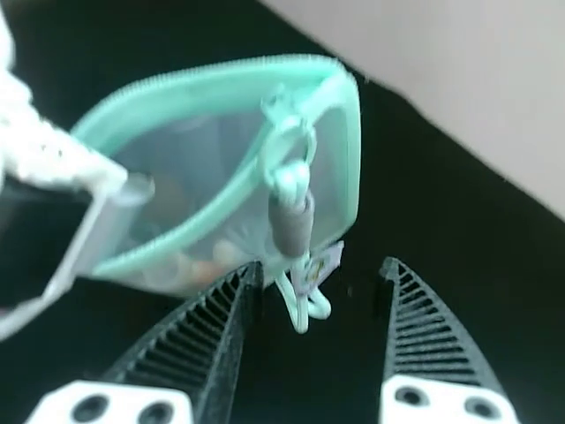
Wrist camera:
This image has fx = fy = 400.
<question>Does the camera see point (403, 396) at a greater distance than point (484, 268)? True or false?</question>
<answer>False</answer>
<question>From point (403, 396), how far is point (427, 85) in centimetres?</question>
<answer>39.4 cm</answer>
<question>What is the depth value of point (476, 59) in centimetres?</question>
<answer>35.6 cm</answer>
